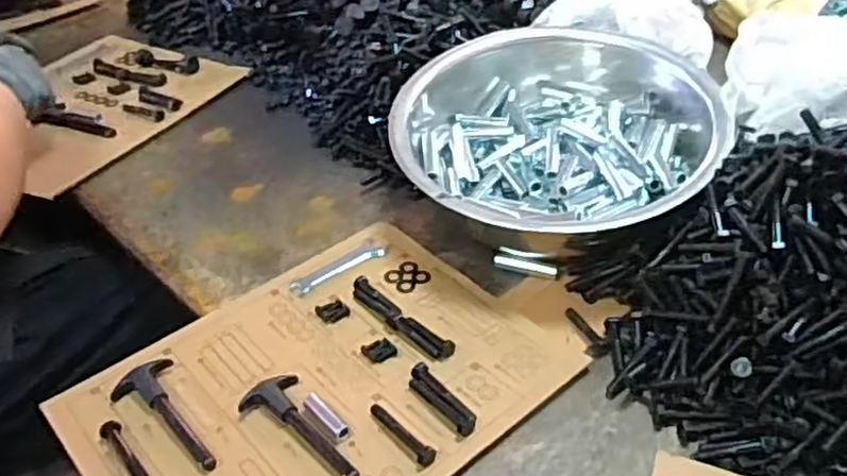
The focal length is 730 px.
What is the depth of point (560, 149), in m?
0.728
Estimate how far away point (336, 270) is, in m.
0.761
